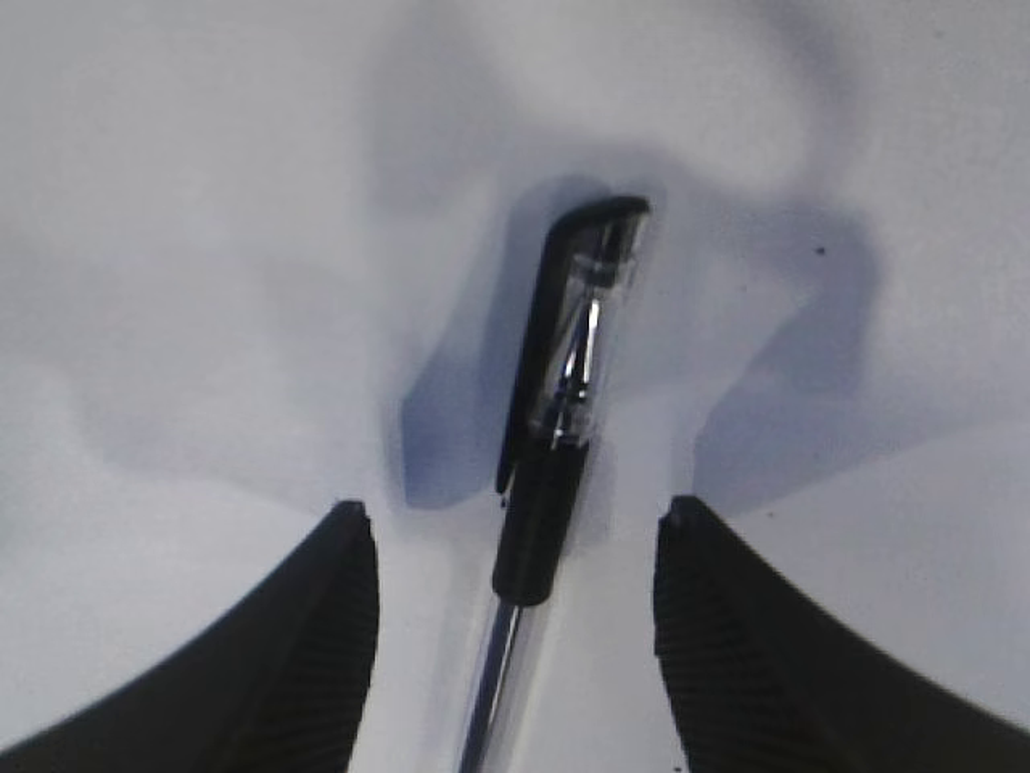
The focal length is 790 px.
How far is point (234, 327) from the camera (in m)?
0.12
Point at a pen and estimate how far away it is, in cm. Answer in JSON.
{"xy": [591, 245], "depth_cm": 10.9}
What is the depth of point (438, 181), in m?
0.11
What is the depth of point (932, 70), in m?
0.10
